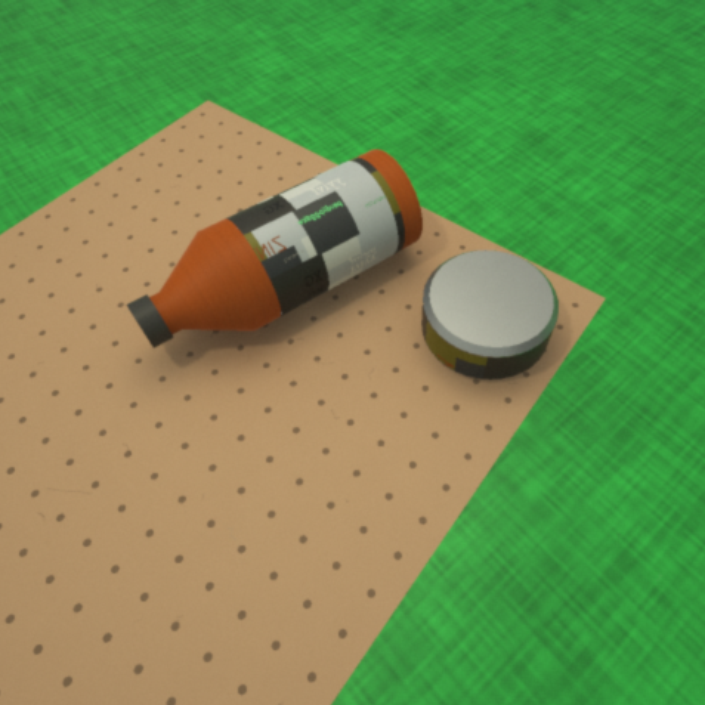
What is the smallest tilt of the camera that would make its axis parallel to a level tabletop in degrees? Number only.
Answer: 56
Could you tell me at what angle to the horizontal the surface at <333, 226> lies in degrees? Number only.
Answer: 41
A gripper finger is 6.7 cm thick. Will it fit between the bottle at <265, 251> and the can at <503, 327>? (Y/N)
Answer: N
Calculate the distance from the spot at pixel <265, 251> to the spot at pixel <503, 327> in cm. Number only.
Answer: 14.8
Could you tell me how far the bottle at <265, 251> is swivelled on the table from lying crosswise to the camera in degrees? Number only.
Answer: 34
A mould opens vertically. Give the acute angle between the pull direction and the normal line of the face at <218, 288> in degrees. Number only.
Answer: 52
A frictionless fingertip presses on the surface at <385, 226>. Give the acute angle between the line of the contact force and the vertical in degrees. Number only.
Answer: 67
